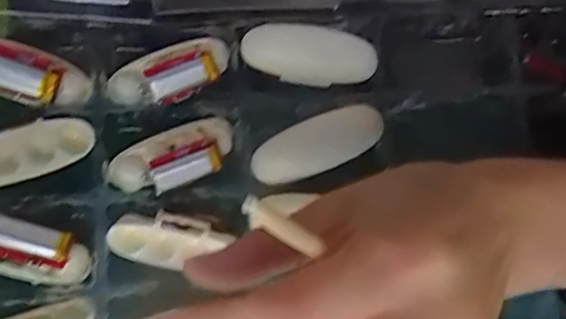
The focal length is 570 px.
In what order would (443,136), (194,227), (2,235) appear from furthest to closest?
(443,136)
(194,227)
(2,235)

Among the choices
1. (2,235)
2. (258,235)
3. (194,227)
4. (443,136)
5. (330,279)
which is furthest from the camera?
(443,136)

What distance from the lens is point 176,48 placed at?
0.971 ft

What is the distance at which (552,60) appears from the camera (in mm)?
312

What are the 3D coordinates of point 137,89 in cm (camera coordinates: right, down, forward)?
(-7.4, -3.6, 28.7)

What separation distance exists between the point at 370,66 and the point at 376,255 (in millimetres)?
164

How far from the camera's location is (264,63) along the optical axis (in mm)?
289

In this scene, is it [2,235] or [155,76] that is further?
[155,76]

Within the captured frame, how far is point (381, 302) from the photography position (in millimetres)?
140

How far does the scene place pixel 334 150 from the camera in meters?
0.285

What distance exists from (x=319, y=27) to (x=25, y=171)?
0.158m

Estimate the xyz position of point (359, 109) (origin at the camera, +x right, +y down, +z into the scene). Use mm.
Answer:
(39, -26, 290)

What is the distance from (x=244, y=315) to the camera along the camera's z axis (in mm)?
137

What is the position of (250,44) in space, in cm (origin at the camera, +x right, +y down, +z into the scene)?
(-1.6, -5.9, 28.7)

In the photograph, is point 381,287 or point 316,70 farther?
point 316,70

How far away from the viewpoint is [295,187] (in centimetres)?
28.5

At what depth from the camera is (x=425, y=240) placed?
0.479 feet

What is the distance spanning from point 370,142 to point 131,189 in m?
0.121

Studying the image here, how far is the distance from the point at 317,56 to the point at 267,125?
4.3 cm

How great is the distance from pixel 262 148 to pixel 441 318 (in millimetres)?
157

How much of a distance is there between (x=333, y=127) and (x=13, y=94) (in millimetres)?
157

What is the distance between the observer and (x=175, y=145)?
0.287m
